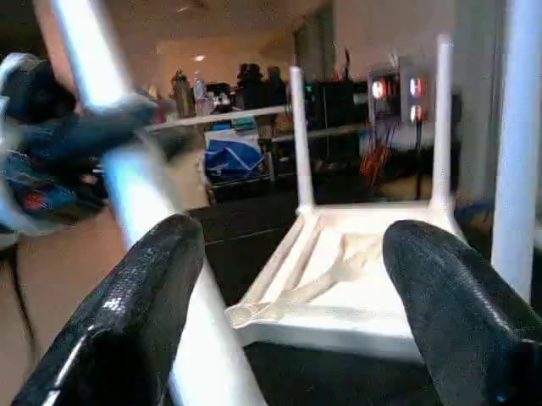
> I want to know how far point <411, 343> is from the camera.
0.467 m
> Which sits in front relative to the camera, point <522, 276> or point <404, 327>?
point <522, 276>
